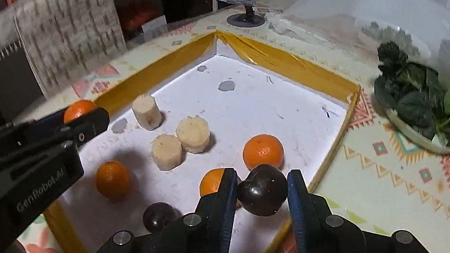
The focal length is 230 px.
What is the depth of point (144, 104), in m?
0.226
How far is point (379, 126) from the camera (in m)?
0.278
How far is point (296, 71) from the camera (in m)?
0.305
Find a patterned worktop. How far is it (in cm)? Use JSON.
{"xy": [397, 176], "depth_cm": 22.2}
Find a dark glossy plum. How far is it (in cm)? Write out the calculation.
Position in the image: (263, 189)
Endpoints: (246, 210), (281, 171)
Apparent span = sqrt((281 - 246)^2 + (210 - 171)^2) = 52 px
Real span ≈ 2.8 cm
Distance from the camera = focal length * real span / apparent span = 230 * 2.8 / 52 = 12.4 cm
